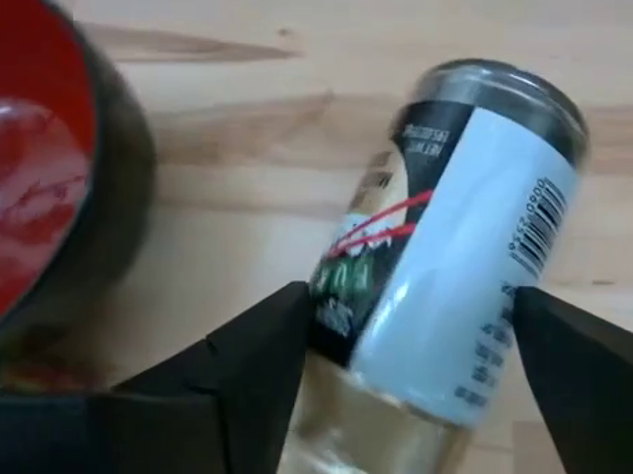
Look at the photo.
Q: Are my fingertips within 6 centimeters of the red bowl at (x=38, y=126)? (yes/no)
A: No
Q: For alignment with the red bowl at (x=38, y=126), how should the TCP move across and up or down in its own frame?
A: Left: 11.2 centimeters; up: 3.7 centimeters
